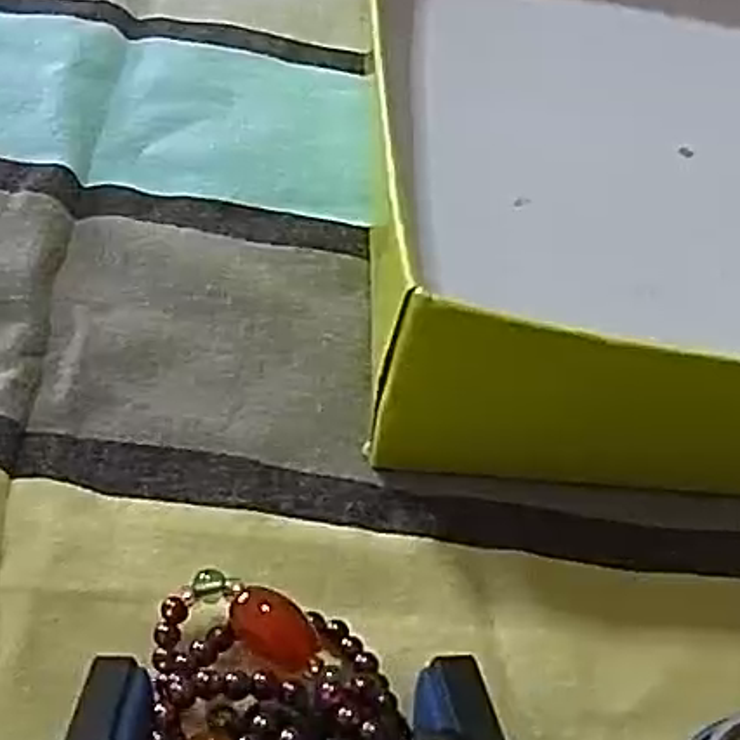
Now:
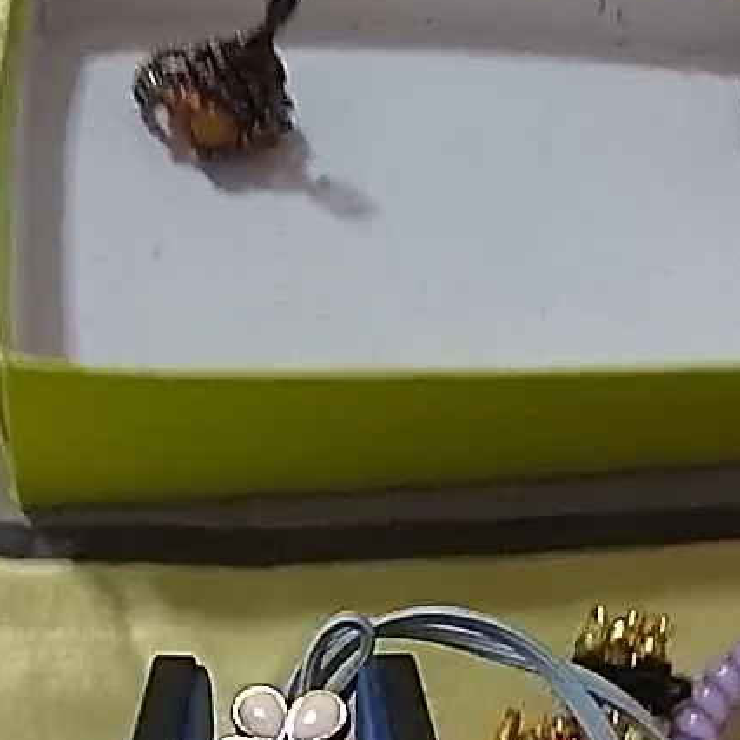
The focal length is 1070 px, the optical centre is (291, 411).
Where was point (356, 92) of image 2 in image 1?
[708, 68]
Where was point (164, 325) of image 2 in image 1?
[531, 284]
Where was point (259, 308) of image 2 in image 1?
[630, 281]
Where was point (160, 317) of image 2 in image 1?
[527, 274]
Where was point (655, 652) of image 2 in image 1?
out of view
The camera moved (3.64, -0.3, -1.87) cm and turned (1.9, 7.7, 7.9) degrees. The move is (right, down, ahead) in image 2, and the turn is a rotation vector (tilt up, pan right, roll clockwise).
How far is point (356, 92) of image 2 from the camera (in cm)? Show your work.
In image 1: (708, 68)
Lens distortion: too large to triangulate
Depth by eye ≈ 24.9 cm
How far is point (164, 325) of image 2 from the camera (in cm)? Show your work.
In image 1: (531, 284)
Lens distortion: small
Without the rotation = (531, 284) rotated by (-1.9, -7.7, -7.9) degrees = (367, 301)
Disparity in x = 367 - 164 = 203 px
Pixels from centre = 367 - 291 = 76 px
Depth = (focal length · move right - pixels from centre · move ahead) / disparity = (1070 · 3.64 - 76 · (-1.87)) / 203 = (3894.8 - (-142.12)) / 203 = 4036.92 / 203 = 19.9 cm
